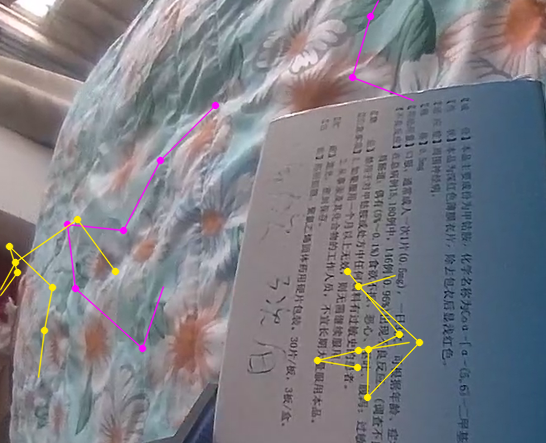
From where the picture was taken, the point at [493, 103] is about 10 centimetres away.
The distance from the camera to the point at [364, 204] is 11 centimetres.
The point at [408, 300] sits 9 centimetres from the camera.
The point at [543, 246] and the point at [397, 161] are 4 centimetres apart.
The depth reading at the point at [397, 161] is 11 centimetres.
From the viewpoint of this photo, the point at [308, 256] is 11 centimetres away.
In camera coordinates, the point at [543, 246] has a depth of 8 centimetres.
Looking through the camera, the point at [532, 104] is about 10 centimetres away.
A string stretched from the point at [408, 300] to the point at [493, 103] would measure 5 centimetres.
